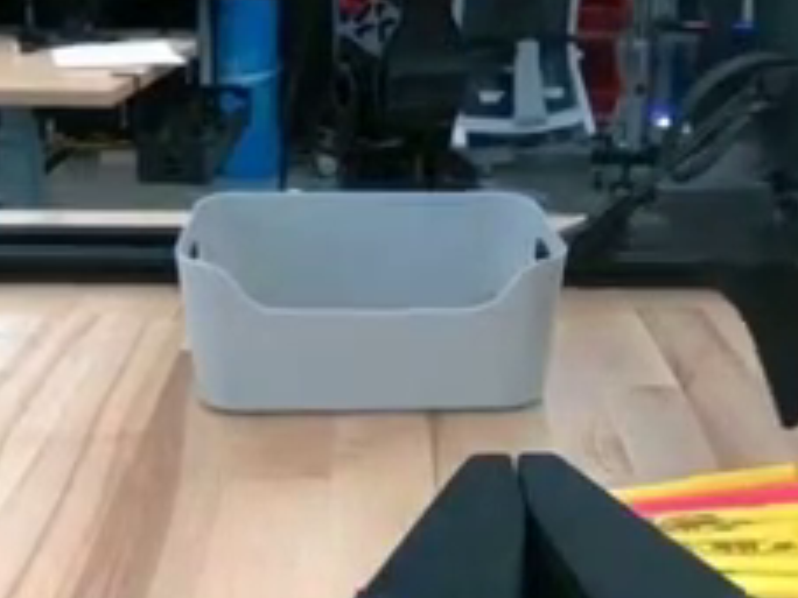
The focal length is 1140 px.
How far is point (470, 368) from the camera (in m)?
0.578
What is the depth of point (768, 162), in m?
0.434
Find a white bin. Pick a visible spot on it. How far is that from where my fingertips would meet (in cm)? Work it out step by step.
Where the fingertips would meet: at (524, 517), depth ≈ 11.0 cm
White bin: at (351, 323), depth ≈ 55.8 cm
Forward = object depth - fingertip depth = 55.8 - 11.0 = 44.8 cm
Right of the fingertips ≈ -4.3 cm
Down from the fingertips ≈ -1.7 cm
Total distance = √(forward² + right² + down²) = √(44.8² + (-4.3)² + (-1.7)²) = 45.0 cm
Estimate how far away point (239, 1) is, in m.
3.375
